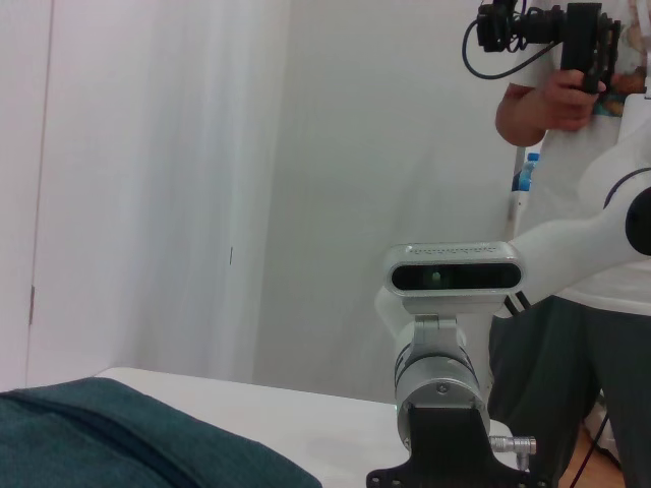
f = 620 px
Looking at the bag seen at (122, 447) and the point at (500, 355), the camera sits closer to the bag seen at (122, 447).
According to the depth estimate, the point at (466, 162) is 1.86 metres from the camera.
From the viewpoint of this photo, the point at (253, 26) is 1.45 metres away.
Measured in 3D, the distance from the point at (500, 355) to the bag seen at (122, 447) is 1.23 metres.
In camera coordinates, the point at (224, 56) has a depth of 1.26 metres.
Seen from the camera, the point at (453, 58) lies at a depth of 1.84 metres.
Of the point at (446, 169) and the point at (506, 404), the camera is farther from the point at (446, 169).
